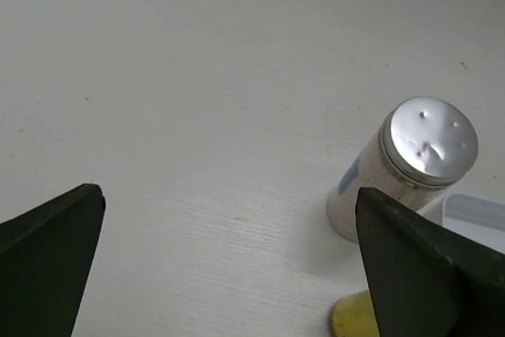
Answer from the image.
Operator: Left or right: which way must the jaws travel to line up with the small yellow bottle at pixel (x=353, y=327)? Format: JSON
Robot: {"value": "right"}
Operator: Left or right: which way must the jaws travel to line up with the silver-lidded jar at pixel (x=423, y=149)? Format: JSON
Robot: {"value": "right"}
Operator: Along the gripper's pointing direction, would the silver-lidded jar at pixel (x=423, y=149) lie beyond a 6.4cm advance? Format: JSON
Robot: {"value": true}
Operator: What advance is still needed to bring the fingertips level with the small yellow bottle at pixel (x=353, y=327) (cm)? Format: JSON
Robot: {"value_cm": 2.1}
